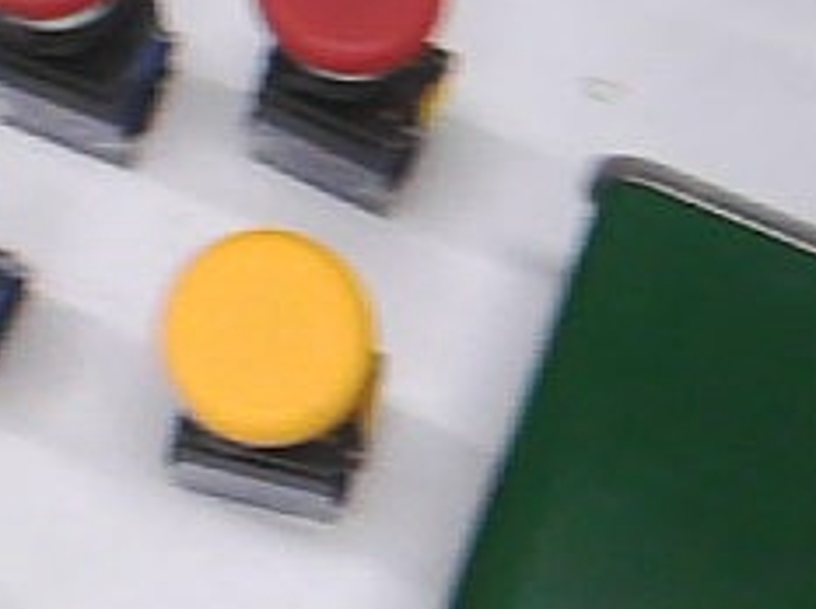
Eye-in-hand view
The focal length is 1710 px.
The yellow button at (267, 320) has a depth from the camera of 29 centimeters.
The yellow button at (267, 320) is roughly 4 centimeters across.
